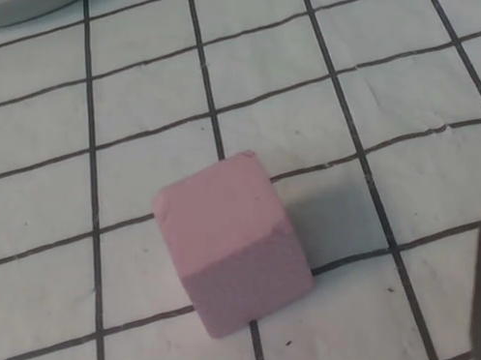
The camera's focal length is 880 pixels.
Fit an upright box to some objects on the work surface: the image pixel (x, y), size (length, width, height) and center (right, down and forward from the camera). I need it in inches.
pink block: [231, 242]; [1.4, 1.3, 1.4]; [0.0, 0.8, 10.6] in

